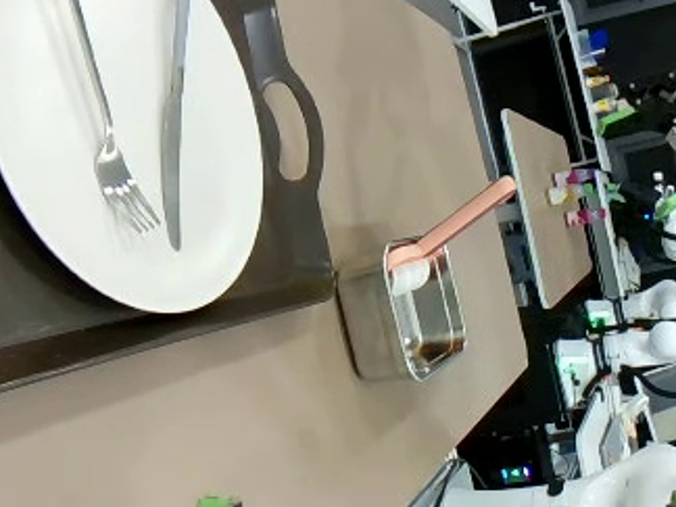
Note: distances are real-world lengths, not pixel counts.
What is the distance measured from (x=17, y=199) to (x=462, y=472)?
104.1cm

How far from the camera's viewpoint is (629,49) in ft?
15.453

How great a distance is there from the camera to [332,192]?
0.706m

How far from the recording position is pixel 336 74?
77.8cm

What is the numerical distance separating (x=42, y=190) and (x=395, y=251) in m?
0.361

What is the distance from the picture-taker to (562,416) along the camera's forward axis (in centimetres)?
202.7

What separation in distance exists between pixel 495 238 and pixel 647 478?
17.97 inches

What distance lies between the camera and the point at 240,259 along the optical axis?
0.502 metres

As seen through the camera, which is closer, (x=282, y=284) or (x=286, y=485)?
(x=286, y=485)

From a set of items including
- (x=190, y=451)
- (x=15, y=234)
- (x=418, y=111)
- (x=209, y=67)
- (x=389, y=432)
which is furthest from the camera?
(x=418, y=111)

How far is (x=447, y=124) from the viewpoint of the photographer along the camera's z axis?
3.615 ft

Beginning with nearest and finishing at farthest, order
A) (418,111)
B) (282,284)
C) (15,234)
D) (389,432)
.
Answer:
(15,234) < (282,284) < (389,432) < (418,111)

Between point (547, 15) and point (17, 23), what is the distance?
4.970 metres

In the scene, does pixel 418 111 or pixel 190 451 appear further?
pixel 418 111

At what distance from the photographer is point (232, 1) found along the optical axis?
593 millimetres

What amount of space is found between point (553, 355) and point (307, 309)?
159.5cm

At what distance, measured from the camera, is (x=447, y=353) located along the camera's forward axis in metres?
0.757

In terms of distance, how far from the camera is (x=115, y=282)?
39.6cm

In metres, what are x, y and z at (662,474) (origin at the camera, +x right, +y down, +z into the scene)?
(0.440, 0.303, 0.942)

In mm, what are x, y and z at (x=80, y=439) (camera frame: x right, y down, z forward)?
(-136, 94, 373)

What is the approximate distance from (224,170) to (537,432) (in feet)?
5.930

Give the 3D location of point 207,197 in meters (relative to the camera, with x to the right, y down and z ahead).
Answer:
(-0.087, -0.037, 0.498)

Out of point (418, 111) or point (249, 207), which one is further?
point (418, 111)
